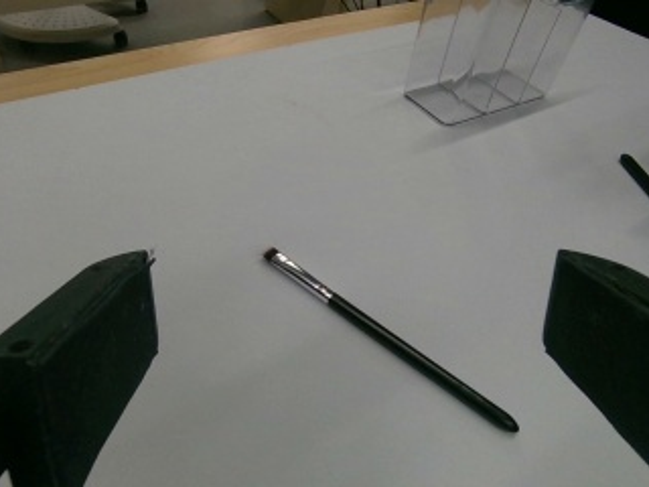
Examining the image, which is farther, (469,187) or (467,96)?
(467,96)

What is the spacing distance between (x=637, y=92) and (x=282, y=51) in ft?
1.12

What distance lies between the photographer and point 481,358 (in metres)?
0.22

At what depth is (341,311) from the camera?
227 millimetres

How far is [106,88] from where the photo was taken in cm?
35.8

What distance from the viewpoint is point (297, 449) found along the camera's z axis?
0.594ft

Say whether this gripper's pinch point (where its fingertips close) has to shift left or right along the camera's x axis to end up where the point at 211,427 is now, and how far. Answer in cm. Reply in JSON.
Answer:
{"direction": "left", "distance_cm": 5.2}

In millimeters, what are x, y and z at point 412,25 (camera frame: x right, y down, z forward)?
(98, -245, 497)

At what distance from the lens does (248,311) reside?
22.4 cm

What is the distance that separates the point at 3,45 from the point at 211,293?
193.0cm

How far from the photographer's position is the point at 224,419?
0.19 meters

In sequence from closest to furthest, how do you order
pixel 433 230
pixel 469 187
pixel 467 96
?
pixel 433 230 → pixel 469 187 → pixel 467 96

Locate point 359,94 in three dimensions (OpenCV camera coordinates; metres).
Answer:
(0.030, -0.129, 0.382)

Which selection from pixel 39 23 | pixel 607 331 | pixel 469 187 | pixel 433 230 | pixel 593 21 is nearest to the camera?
pixel 607 331

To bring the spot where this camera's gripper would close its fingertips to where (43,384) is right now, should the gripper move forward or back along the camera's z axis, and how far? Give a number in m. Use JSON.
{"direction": "back", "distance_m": 0.057}

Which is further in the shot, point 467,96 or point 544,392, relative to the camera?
point 467,96

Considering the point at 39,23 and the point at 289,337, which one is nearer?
the point at 289,337

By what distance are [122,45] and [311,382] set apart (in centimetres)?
183.8

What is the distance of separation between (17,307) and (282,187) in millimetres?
164

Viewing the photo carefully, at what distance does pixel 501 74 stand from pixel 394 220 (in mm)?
165

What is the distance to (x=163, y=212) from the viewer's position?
267 millimetres

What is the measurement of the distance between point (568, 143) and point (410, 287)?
0.21 metres

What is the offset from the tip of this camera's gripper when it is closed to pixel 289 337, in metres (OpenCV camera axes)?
(-0.022, 0.039, 0.102)

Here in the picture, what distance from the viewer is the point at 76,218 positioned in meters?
0.26

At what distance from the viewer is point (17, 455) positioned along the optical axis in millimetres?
58

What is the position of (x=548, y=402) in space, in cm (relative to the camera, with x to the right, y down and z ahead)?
(10.3, 7.3, 20.7)

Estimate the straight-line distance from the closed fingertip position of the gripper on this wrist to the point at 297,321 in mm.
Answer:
115
